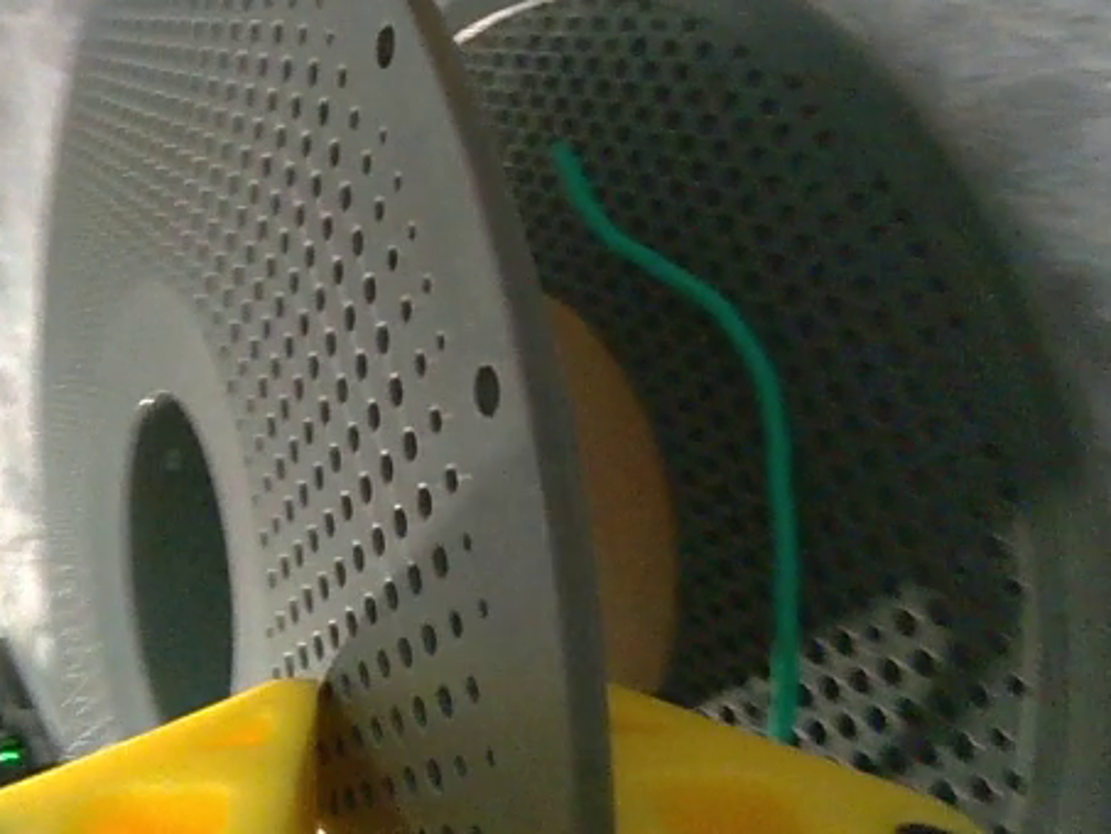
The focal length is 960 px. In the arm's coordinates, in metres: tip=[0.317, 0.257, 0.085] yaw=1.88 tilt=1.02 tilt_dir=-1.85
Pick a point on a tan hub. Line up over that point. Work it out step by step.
Tan hub: at (621, 511)
Where the gripper would land: (438, 726)
Error right in the picture: about -0.027 m (measured parallel to the ground, though from here the point appears right of the landing spot)
Error up in the picture: about 0.015 m
Picture right, in the arm's axes = (cos(yaw), sin(yaw)) = (cos(1.88), sin(1.88)) = (-0.304, 0.953)
Picture up, in the arm's axes = (-sin(yaw), cos(yaw)) = (-0.953, -0.304)
Move = error right * picture right + error up * picture up = -0.027 * (-0.304, 0.953) + 0.015 * (-0.953, -0.304) = (-0.006, -0.030) m
New position = tip + move = (0.317, 0.257) + (-0.006, -0.030) = (0.311, 0.227) m
Distance to move = sqrt((-0.006)^2 + (-0.030)^2) = 0.031 m
Lined up before the move (within 0.02 m)? 0.031 >= 0.02, so no
